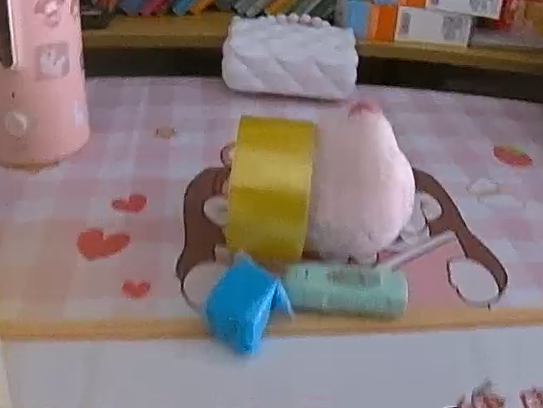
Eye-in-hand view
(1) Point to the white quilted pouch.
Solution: (290, 59)
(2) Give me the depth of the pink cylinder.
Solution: 39.4 cm.
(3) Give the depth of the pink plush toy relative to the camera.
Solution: 33.3 cm.
